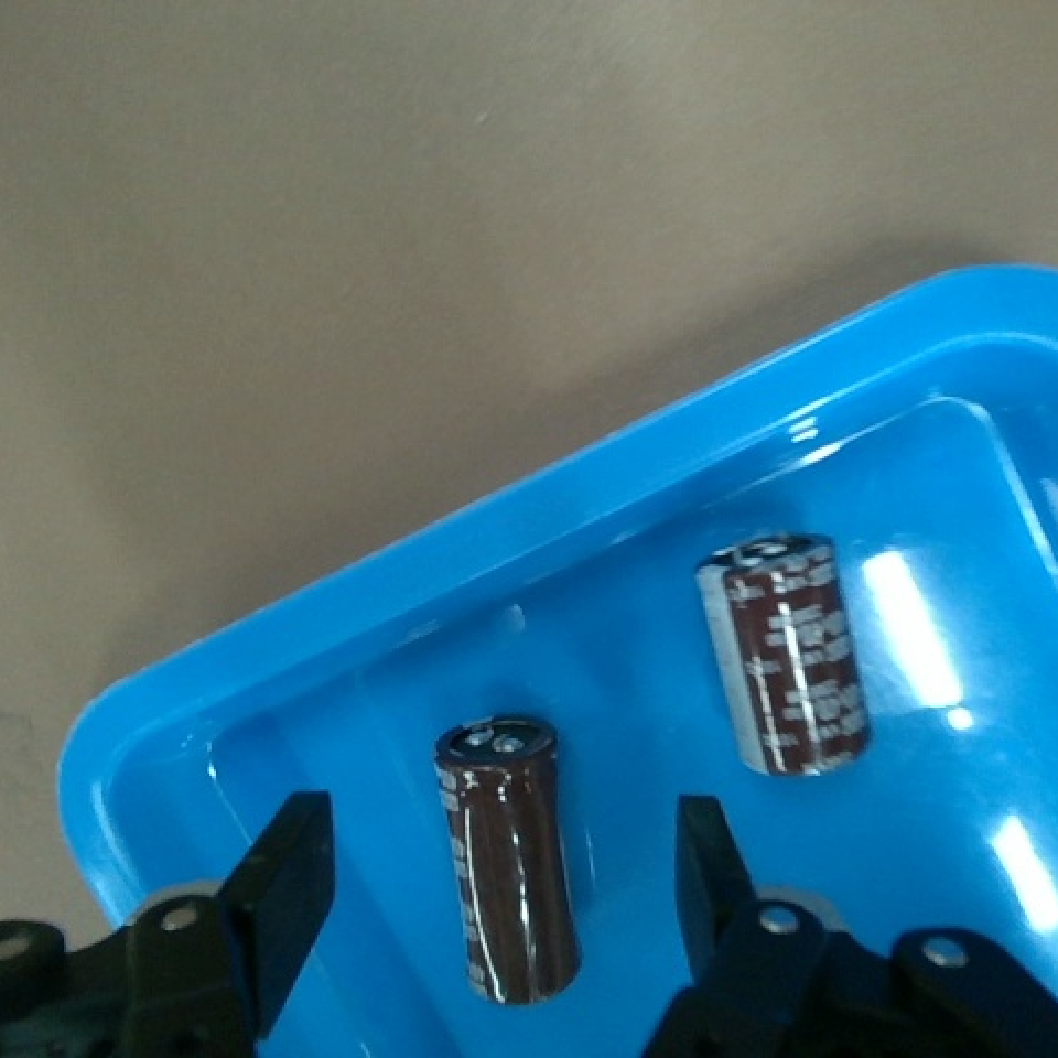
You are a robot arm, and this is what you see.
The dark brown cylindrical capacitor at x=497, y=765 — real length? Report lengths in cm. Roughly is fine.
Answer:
7 centimeters
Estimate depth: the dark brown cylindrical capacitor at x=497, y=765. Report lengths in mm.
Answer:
192 millimeters
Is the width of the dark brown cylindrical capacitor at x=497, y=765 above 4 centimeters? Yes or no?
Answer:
No
